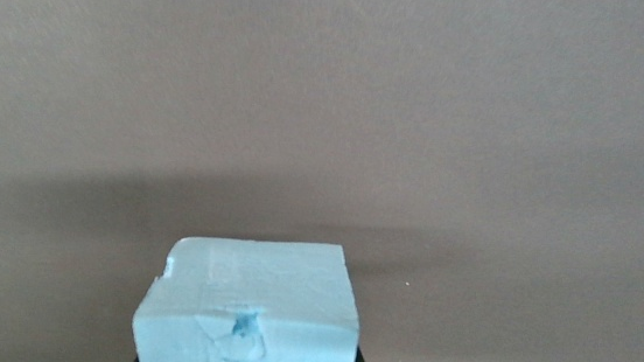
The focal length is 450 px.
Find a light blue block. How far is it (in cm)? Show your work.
Pixel: (245, 328)
Opposite edges: (138, 356), (355, 356)
Apparent span = 355 - 138 = 217 px
Real span ~ 5.8 cm
Depth = focal length * real span / apparent span = 450 * 5.8 / 217 = 12.0 cm
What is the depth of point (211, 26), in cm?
21.3
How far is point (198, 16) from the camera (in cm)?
21.2
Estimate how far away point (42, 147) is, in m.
0.229
